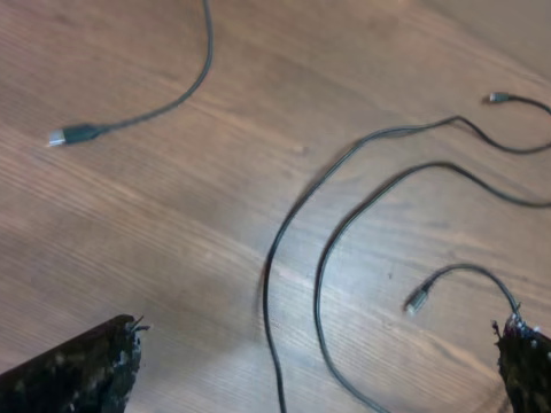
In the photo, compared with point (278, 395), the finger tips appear higher.
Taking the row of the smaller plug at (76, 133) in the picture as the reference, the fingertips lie below it.
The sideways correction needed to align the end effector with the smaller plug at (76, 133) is 231 millimetres to the left.
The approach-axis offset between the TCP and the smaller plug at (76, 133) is 266 millimetres.
